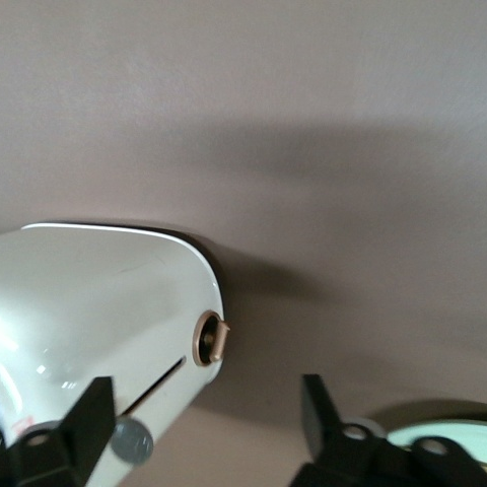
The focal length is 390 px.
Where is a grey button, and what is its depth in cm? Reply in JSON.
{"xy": [131, 443], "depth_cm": 18.3}
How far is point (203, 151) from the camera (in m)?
0.294
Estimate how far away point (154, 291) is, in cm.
24.5
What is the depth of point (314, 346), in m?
0.297
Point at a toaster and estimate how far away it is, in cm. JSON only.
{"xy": [80, 305], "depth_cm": 20.6}
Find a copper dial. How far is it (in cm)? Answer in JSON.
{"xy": [212, 338], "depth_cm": 28.2}
